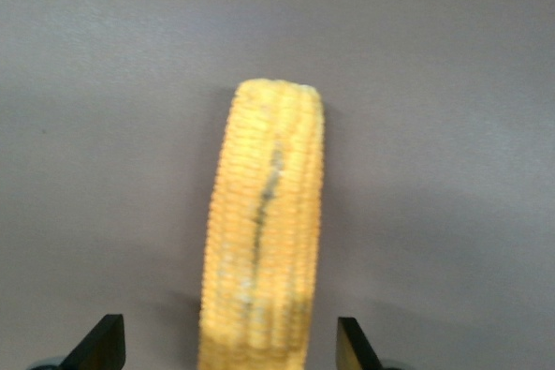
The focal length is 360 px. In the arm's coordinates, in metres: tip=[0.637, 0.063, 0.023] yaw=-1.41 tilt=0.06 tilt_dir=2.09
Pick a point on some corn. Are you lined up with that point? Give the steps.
Corn: pixel (265, 206)
Going straight down, the gripper lands at: (234, 325)
Offset right in the image: about 0.016 m
Offset up in the image: about 0.058 m
Image right, in the arm's axes = (cos(yaw), sin(yaw)) = (cos(-1.41), sin(-1.41)) = (0.160, -0.987)
Image up, in the arm's axes = (-sin(yaw), cos(yaw)) = (0.987, 0.160)
Move = offset right * image right + offset up * image up = 0.016 * (0.160, -0.987) + 0.058 * (0.987, 0.160) = (0.060, -0.007) m
Goal = tip + move = (0.637, 0.063) + (0.060, -0.007) = (0.697, 0.056) m
Length of the move = sqrt(0.060^2 + (-0.007)^2) = 0.060 m
Lined up (within 0.02 m)? 0.060 >= 0.02, so no
